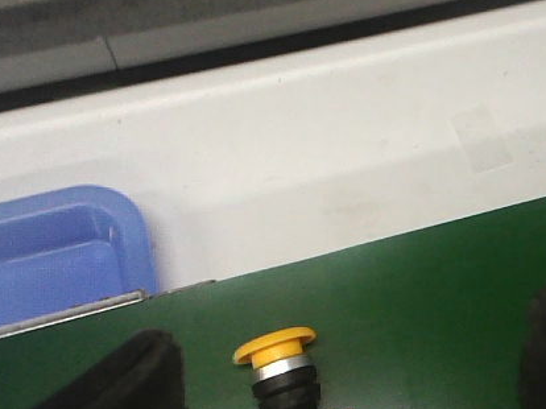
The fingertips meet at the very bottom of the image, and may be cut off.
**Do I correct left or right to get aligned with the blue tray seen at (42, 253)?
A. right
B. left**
B. left

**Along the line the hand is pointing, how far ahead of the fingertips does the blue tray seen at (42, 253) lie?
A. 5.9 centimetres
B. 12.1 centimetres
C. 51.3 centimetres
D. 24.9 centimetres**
D. 24.9 centimetres

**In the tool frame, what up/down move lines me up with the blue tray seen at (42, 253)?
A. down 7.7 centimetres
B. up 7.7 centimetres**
A. down 7.7 centimetres

